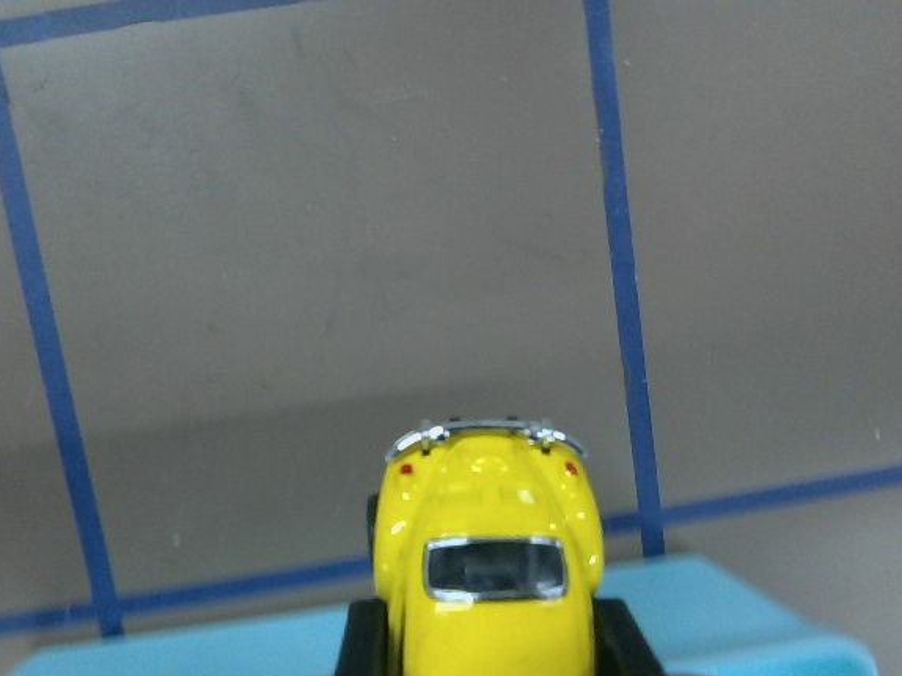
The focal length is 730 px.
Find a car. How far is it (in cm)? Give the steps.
Location: (486, 538)
Edge pixels: (376, 587), (597, 587)
Size in pixels = 597 - 376 = 221 px
Actual size: about 4.6 cm
Depth = focal length * actual size / size in pixels = 730 * 4.6 / 221 = 15.2 cm
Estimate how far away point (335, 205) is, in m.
0.296
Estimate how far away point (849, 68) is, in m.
0.300
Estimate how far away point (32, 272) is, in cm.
29.3
